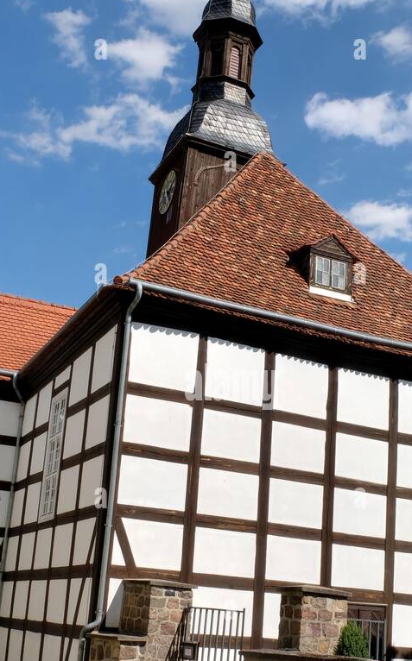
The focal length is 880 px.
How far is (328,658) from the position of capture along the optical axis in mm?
8522

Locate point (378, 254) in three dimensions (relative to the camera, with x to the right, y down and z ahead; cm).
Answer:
(355, -154, 1819)

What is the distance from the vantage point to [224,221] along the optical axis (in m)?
16.5

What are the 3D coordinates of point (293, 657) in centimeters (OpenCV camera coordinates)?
(93, 347, 900)

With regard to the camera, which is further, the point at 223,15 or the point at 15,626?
the point at 223,15

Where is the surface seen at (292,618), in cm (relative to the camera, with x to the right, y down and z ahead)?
(108, 359, 1061)

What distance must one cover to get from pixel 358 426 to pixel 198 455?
3178 millimetres

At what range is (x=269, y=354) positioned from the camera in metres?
14.7

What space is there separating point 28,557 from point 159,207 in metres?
9.87

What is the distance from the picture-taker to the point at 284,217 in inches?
692

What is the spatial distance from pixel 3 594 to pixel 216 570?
21.9ft

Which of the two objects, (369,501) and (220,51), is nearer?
(369,501)

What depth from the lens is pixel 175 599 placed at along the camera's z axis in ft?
38.4

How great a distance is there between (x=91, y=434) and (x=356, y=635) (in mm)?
5464

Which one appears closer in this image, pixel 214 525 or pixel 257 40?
pixel 214 525

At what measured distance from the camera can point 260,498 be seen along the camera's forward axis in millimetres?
13885

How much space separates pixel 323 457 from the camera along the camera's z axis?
14.6 metres

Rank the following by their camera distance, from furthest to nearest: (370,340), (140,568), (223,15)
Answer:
(223,15) > (370,340) > (140,568)

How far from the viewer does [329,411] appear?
49.1ft

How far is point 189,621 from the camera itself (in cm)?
1172

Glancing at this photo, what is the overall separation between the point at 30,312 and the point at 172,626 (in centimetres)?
1313

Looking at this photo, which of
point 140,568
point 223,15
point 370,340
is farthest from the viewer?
point 223,15

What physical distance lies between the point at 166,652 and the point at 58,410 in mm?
6476
